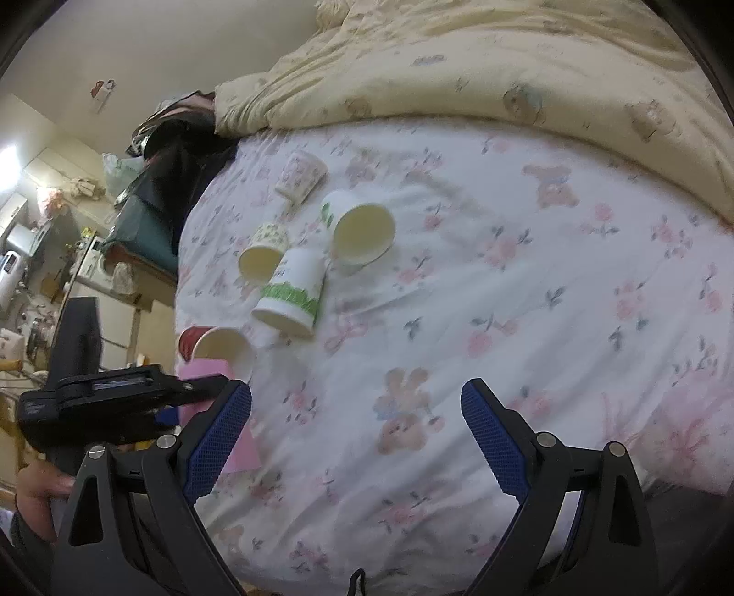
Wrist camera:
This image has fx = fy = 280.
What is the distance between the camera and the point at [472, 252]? It's roughly 248 millimeters from the lens.
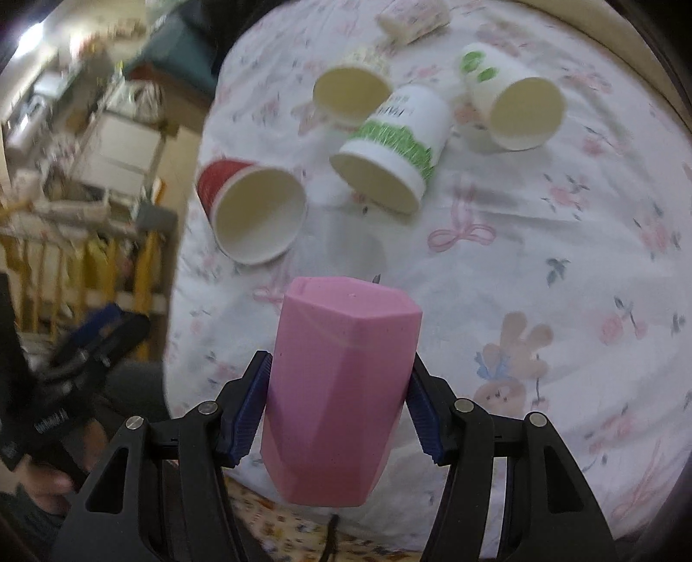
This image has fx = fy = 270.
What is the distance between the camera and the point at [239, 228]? It's roughly 204 millimeters from the lens.
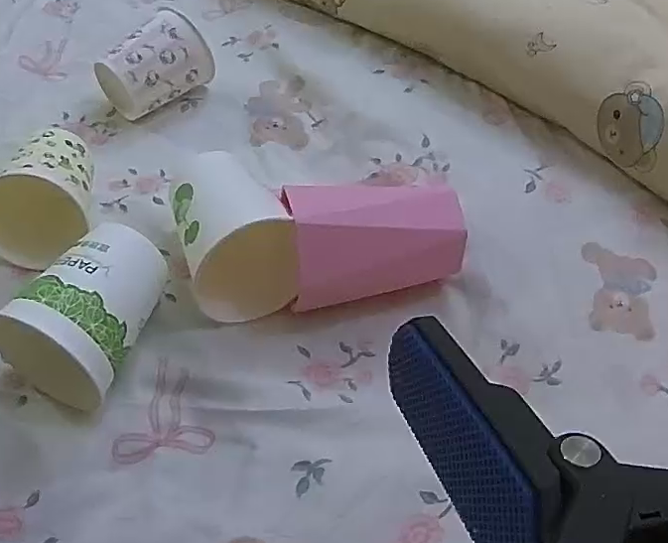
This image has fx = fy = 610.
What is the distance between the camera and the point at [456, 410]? It's roughly 102 millimeters from the lens.
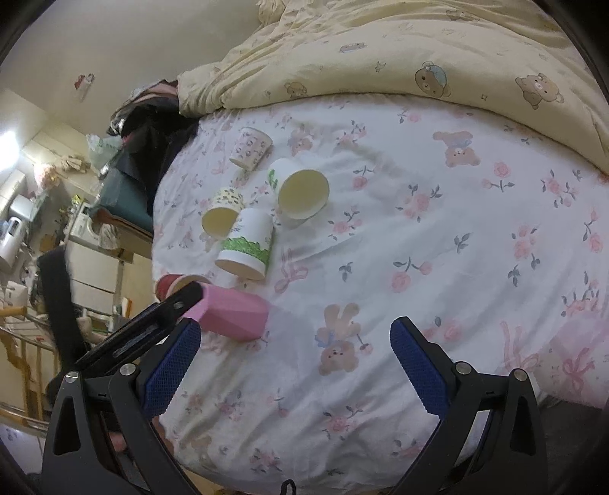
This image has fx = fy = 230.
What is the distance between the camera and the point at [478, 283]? It's roughly 162 millimeters from the lens.
